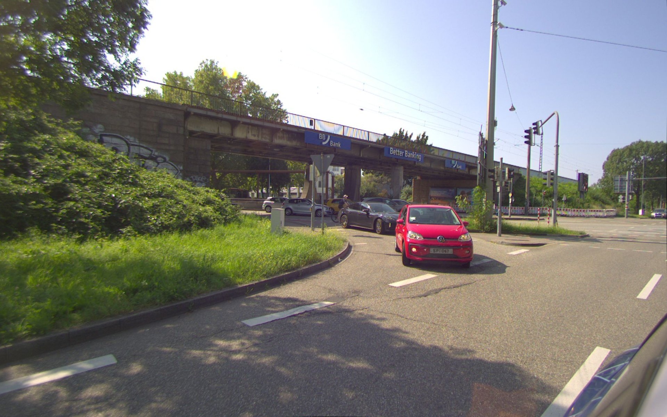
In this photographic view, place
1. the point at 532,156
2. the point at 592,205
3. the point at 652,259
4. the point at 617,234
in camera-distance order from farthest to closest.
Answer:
the point at 592,205, the point at 532,156, the point at 617,234, the point at 652,259

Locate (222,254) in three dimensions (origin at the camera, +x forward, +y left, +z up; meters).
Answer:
(7.01, 2.16, -0.99)

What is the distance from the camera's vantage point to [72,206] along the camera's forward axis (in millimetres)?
8397

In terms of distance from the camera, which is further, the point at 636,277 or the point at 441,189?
the point at 441,189

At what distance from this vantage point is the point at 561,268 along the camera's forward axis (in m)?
8.03

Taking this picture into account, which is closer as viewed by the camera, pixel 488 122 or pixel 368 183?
pixel 488 122

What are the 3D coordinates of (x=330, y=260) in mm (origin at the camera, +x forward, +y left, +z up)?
(8434, -40, -1304)

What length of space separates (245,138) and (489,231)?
54.3ft

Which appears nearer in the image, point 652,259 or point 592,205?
point 652,259

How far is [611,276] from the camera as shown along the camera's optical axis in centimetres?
705

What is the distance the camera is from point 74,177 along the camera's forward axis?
9865 mm

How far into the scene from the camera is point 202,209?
11.2 meters

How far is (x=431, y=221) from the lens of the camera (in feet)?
28.2

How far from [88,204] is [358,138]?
23.8m

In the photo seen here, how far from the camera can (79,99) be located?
6.04m

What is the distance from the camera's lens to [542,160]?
6188 cm

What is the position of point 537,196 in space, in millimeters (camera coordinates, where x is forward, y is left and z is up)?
(50033, -30245, 1136)

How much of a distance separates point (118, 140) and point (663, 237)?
26857mm

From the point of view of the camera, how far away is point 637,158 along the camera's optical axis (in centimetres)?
5997

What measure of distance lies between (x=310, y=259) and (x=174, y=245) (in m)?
3.09

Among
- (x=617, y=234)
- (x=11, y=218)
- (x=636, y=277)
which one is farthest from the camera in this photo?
(x=617, y=234)

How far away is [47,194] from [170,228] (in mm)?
3016

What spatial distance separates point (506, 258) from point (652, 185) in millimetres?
76323
